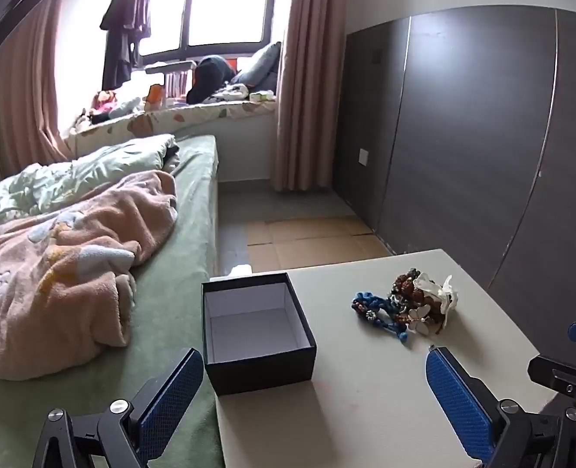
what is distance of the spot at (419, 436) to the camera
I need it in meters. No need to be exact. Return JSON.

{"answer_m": 0.18}

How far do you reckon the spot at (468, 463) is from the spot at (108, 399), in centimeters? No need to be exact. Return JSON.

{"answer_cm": 39}

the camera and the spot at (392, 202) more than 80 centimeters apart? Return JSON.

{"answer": true}

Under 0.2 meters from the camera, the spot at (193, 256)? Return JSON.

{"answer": false}

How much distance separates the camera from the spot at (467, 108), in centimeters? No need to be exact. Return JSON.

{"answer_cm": 69}

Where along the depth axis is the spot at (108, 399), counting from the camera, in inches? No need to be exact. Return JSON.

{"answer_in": 8}

